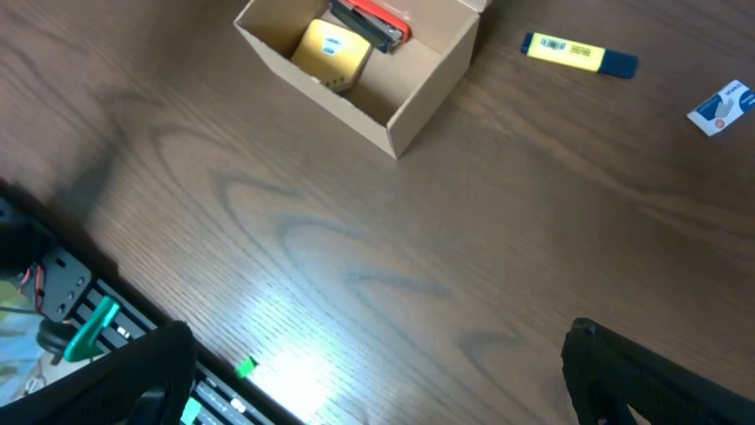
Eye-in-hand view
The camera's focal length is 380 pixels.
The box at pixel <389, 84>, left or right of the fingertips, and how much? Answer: right: 1.6 centimetres
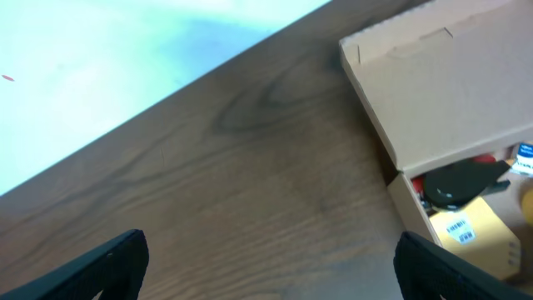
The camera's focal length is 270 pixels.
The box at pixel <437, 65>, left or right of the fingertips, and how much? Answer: right: 17.2 centimetres
